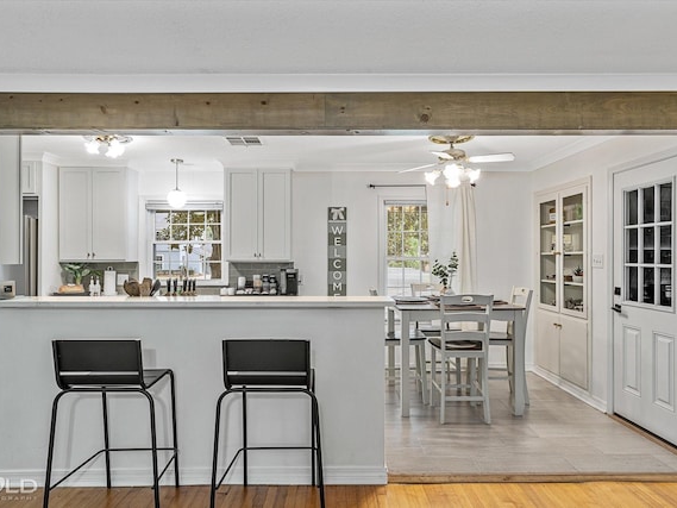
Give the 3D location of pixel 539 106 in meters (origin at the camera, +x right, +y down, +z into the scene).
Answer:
(1.20, -0.88, 3.29)

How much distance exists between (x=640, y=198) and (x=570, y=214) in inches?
48.8

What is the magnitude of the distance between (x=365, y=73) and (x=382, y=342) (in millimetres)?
1617

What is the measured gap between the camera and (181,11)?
2.50 metres

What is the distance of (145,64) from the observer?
3.18 m

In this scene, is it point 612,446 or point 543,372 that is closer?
point 612,446

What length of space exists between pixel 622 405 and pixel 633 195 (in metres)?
1.71

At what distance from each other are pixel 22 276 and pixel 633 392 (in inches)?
192

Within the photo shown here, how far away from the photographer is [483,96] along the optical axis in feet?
10.8

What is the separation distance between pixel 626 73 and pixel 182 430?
3392 millimetres

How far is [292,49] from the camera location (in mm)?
2948

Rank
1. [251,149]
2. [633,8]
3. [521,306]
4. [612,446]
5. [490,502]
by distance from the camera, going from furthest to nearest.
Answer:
[251,149] → [521,306] → [612,446] → [490,502] → [633,8]

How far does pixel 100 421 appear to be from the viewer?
10.8ft

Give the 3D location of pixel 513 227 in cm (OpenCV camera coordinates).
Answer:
(209, -31, 655)

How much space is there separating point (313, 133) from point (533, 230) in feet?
13.1

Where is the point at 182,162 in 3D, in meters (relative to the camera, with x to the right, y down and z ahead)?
(-1.78, -1.05, 6.26)

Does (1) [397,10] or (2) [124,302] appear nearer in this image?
(1) [397,10]

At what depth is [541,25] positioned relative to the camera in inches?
104

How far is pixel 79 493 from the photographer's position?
3196 millimetres

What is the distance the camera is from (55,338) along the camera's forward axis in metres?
3.28

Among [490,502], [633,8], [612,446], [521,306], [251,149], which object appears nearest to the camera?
[633,8]

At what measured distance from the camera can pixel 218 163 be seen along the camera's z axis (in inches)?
253
